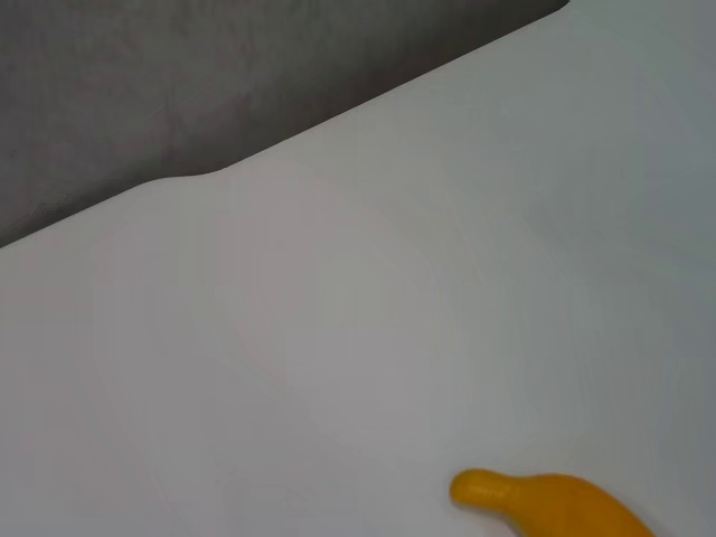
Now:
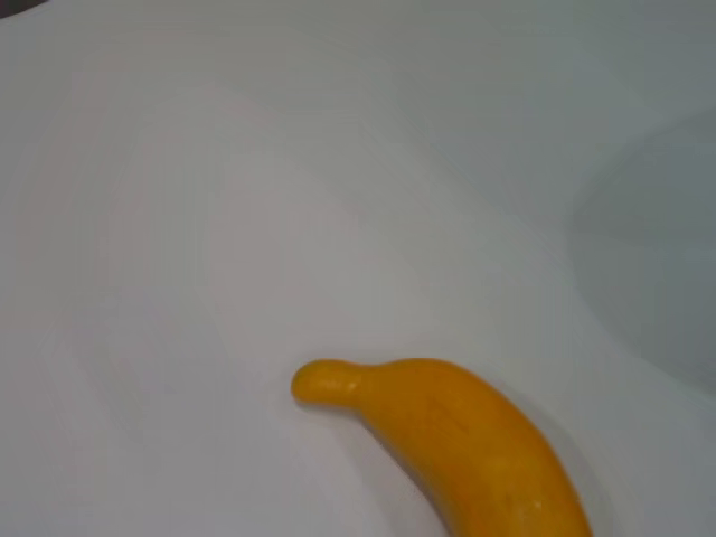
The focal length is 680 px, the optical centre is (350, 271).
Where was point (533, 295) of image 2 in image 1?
[653, 427]
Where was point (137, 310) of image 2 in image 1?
[325, 418]
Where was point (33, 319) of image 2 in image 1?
[246, 421]
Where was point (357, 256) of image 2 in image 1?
[501, 384]
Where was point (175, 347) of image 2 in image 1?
[355, 451]
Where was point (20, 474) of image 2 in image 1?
out of view
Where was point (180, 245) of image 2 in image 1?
[356, 366]
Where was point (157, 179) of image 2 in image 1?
[336, 311]
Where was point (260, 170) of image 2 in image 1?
[418, 307]
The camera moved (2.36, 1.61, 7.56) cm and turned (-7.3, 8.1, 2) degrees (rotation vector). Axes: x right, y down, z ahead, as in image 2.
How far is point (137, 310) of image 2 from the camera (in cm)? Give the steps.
Same point in image 1: (325, 418)
Lens distortion: small
With the camera's turn undone = (325, 418) rotated by (7.3, -8.1, -2) degrees = (233, 333)
Shift in x = 233 - 137 = 96 px
Pixels from centre = 233 - 350 = -117 px
Depth = (focal length * move right - pixels from centre * move ahead) / shift = (680 * 2.36 - (-117) * 7.56) / 96 = (1604.8 - (-884.52)) / 96 = 2489.32 / 96 = 25.9 cm
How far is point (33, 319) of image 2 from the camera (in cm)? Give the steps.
Same point in image 1: (246, 421)
Lens distortion: small
With the camera's turn undone = (246, 421) rotated by (7.3, -8.1, -2) degrees = (152, 341)
Shift in x = 152 - 33 = 119 px
Pixels from centre = 152 - 350 = -198 px
Depth = (focal length * move right - pixels from centre * move ahead) / shift = (680 * 2.36 - (-198) * 7.56) / 119 = (1604.8 - (-1496.88)) / 119 = 3101.68 / 119 = 26.1 cm
